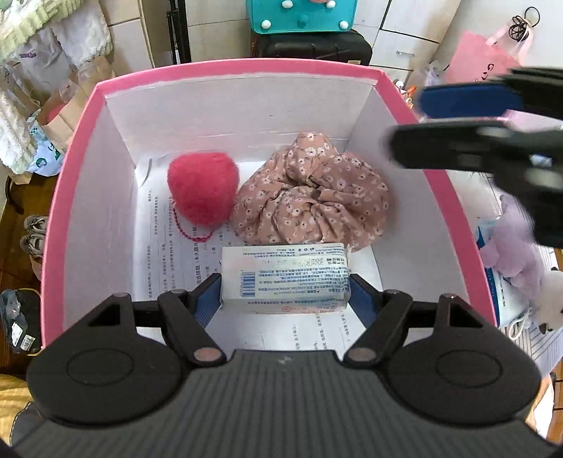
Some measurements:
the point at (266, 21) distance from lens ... 0.55 m
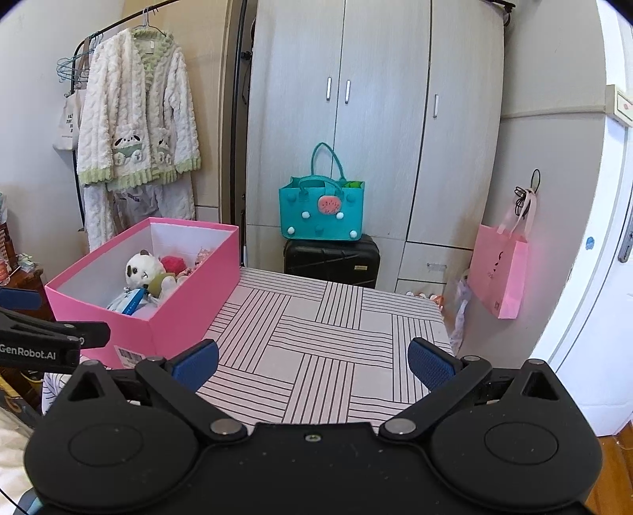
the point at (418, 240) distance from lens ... 1.23 m
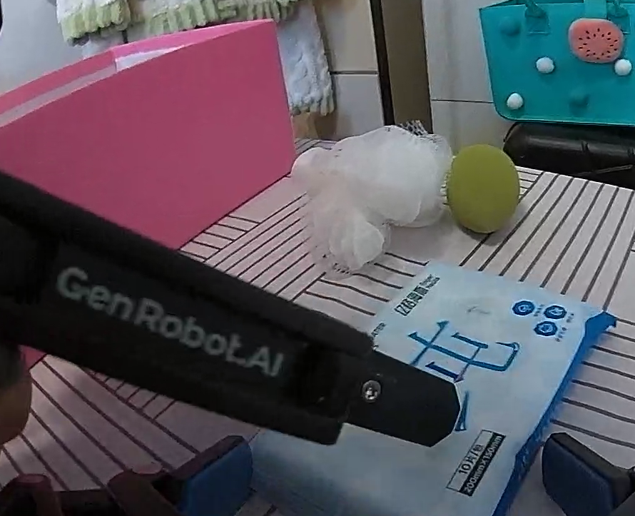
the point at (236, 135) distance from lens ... 0.33 m
